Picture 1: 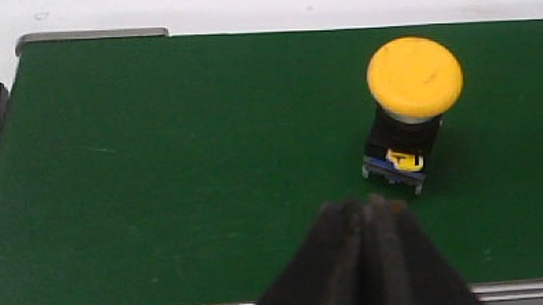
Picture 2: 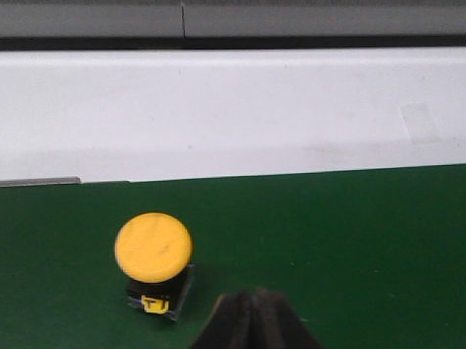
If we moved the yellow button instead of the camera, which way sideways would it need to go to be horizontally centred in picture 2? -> Right.
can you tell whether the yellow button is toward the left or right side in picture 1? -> Right.
